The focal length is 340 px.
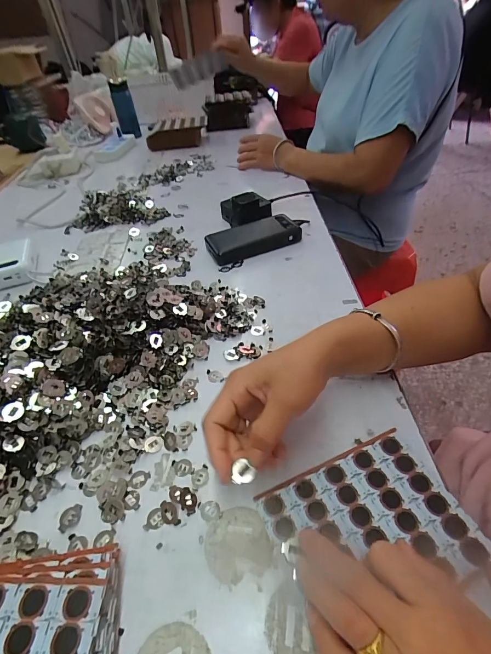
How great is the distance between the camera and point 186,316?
0.417m

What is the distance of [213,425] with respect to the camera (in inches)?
10.49

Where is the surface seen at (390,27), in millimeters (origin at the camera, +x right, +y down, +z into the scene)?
(271, -561, 628)

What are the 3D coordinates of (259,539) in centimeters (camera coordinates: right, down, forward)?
(1.1, 17.0, 26.8)

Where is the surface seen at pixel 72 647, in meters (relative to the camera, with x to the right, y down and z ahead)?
(-0.105, 0.194, 0.203)

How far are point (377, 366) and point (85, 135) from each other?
130.3 cm

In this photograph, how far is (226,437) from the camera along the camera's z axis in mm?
267

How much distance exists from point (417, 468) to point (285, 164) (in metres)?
0.741

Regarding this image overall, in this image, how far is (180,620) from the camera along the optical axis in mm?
240

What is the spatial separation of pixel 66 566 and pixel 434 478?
0.295 m

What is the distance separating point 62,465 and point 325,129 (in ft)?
3.023

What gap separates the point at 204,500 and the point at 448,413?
1170 millimetres

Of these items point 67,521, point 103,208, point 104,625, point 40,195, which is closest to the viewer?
point 104,625

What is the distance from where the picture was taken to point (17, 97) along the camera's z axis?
131.6 cm

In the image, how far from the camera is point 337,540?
10.33 inches

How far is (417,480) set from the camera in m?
0.289

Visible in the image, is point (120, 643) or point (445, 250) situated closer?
point (120, 643)

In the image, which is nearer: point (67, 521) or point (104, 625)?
point (104, 625)

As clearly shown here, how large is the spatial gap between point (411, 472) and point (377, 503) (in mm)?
43

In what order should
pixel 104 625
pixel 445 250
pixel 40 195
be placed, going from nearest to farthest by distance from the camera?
1. pixel 104 625
2. pixel 40 195
3. pixel 445 250

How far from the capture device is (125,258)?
60.0 cm

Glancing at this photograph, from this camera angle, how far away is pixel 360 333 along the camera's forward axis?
31.6 centimetres

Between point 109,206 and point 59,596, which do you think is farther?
point 109,206
